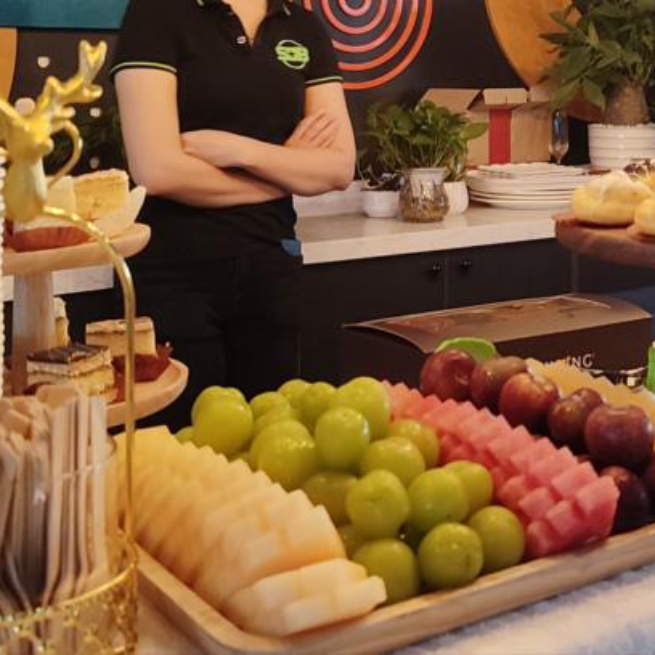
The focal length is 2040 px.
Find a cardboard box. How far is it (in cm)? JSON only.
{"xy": [506, 329], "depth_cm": 214.0}
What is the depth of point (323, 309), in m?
2.699
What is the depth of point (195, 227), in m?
2.245
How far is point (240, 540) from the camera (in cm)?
120.2
